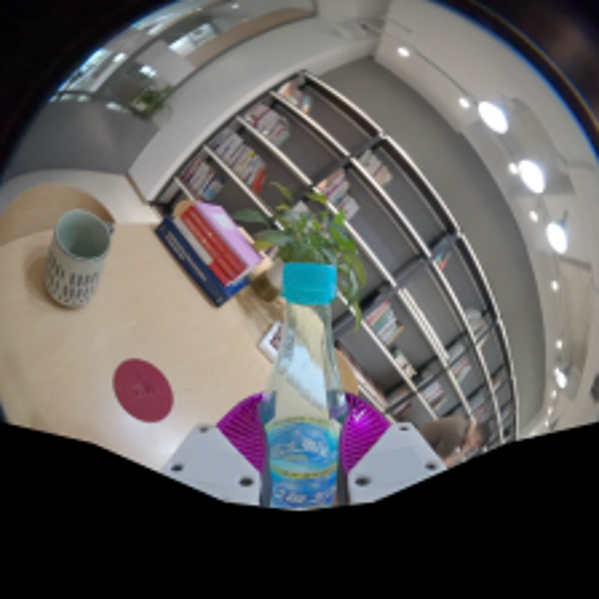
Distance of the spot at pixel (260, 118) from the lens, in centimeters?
165.0 centimeters from the camera.

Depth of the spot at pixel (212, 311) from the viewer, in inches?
Depth: 18.9 inches.

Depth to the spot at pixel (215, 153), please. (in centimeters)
Depth: 170.8 centimeters.

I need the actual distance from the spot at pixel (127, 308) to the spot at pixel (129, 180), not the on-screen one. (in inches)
About 97.2 inches, straight-line.

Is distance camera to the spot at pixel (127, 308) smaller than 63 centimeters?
yep

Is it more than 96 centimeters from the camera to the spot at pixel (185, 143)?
yep

